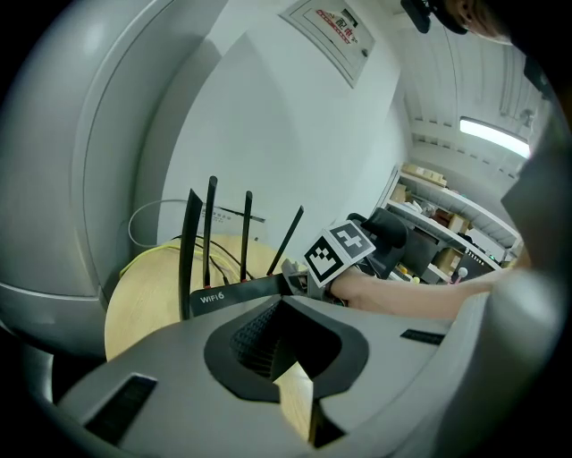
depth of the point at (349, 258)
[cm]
Estimated at 15.8 centimetres.
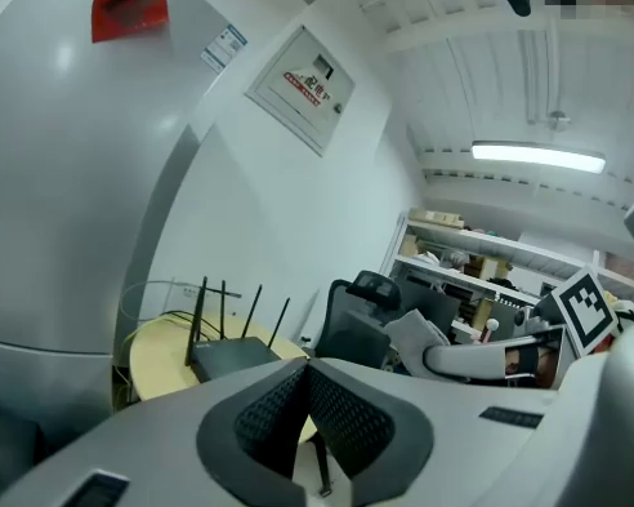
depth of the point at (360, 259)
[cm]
Estimated at 182.8 centimetres.
